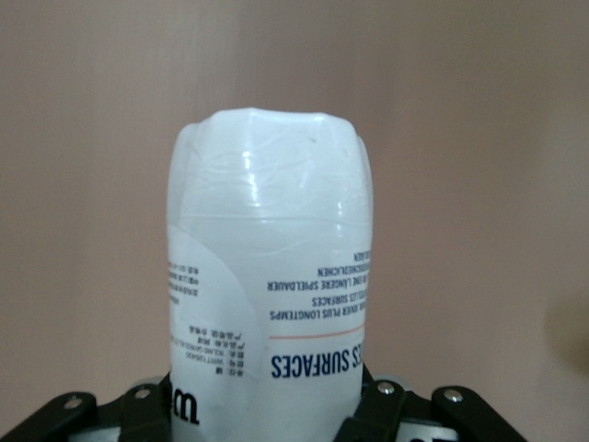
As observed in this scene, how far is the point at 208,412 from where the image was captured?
103 mm

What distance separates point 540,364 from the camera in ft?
1.055

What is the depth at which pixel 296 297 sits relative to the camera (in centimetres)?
10.4

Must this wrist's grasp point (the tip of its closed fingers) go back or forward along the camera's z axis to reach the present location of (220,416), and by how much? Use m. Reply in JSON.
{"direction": "back", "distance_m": 0.061}

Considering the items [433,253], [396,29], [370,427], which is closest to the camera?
[370,427]

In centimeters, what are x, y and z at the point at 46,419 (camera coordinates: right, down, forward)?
(-6.9, 5.5, 9.8)

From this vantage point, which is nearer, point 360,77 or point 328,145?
point 328,145

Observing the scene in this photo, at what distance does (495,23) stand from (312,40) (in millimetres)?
148

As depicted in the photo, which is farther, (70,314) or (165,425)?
(70,314)

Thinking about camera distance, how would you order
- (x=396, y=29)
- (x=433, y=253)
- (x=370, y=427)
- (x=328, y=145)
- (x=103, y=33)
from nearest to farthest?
(x=370, y=427) < (x=328, y=145) < (x=103, y=33) < (x=396, y=29) < (x=433, y=253)

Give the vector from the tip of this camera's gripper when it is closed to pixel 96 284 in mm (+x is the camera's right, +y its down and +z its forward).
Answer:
(-130, -16, 84)

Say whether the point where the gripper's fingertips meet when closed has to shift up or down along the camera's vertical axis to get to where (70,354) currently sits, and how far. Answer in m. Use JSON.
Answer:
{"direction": "down", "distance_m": 0.034}

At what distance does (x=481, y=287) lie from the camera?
30.1cm

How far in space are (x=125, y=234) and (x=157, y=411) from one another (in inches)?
6.89

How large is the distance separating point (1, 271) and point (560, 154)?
17.14 inches

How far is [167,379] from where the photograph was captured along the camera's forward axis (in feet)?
0.401

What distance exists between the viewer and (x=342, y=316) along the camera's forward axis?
4.36 inches

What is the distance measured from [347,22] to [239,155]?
0.204 metres

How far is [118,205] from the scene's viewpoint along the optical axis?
244 mm

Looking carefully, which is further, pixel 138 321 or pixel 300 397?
pixel 138 321

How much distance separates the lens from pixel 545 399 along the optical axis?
0.327 metres

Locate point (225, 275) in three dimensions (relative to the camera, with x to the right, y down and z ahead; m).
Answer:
(-0.021, 0.015, 0.102)

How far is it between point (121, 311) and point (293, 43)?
0.742 feet

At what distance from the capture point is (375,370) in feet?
0.961

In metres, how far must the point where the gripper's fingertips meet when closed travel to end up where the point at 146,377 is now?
0.149

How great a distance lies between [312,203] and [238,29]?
7.56 inches

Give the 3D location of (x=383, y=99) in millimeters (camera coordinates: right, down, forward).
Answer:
(65, -92, 267)
